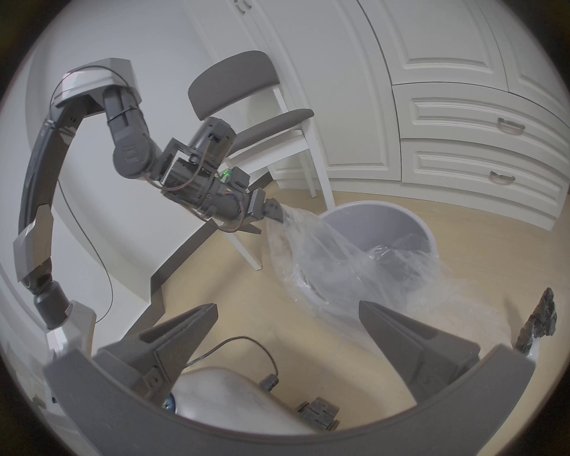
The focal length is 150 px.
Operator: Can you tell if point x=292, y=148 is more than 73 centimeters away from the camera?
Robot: no
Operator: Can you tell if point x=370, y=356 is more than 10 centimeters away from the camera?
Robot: yes
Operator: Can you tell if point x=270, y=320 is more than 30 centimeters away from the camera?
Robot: yes
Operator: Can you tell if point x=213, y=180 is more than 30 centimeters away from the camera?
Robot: no
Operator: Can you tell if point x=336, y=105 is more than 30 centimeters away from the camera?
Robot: yes
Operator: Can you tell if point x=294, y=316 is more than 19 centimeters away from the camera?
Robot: yes
